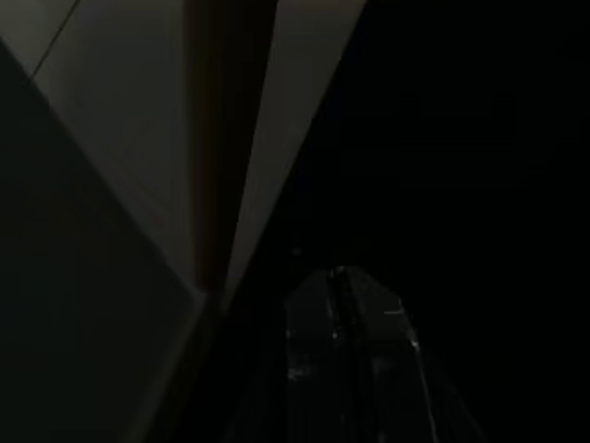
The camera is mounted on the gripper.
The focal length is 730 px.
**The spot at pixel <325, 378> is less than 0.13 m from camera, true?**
yes

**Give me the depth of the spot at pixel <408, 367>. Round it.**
Its depth is about 0.08 m.

